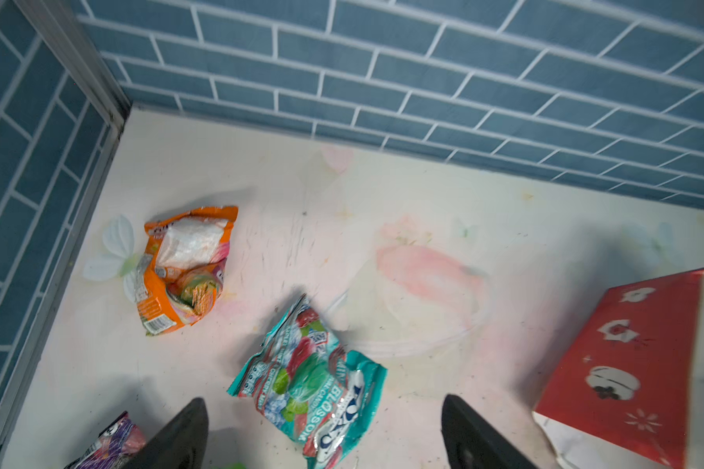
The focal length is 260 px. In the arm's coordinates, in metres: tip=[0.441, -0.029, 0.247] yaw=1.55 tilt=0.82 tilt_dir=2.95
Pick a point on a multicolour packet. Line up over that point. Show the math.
Multicolour packet: at (314, 386)
Where the gripper would land: (288, 374)
Gap right in the image ≈ 0.024 m
Gap up in the image ≈ -0.009 m
Image right, in the arm's axes = (cos(yaw), sin(yaw)) = (cos(1.55), sin(1.55)) = (0.021, 1.000)
Image up, in the arm's axes = (-sin(yaw), cos(yaw)) = (-1.000, 0.021)
Move = gap right * image right + gap up * image up = 0.024 * (0.021, 1.000) + (-0.009) * (-1.000, 0.021) = (0.010, 0.024) m
New position = tip + move = (0.441, -0.029) + (0.010, 0.024) = (0.451, -0.005) m
Length of the move = sqrt(0.010^2 + 0.024^2) = 0.026 m
Lined up before moving (within 0.02 m)? 0.026 >= 0.02, so no
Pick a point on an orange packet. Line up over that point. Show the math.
Orange packet: at (162, 313)
Where the gripper would land: (288, 374)
Gap right in the image ≈ -0.131 m
Gap up in the image ≈ 0.057 m
Image right, in the arm's axes = (cos(yaw), sin(yaw)) = (cos(1.55), sin(1.55)) = (0.021, 1.000)
Image up, in the arm's axes = (-sin(yaw), cos(yaw)) = (-1.000, 0.021)
Move = gap right * image right + gap up * image up = -0.131 * (0.021, 1.000) + 0.057 * (-1.000, 0.021) = (-0.060, -0.130) m
New position = tip + move = (0.441, -0.029) + (-0.060, -0.130) = (0.381, -0.159) m
Length of the move = sqrt((-0.060)^2 + (-0.130)^2) = 0.143 m
Lined up before moving (within 0.02 m)? 0.143 >= 0.02, so no
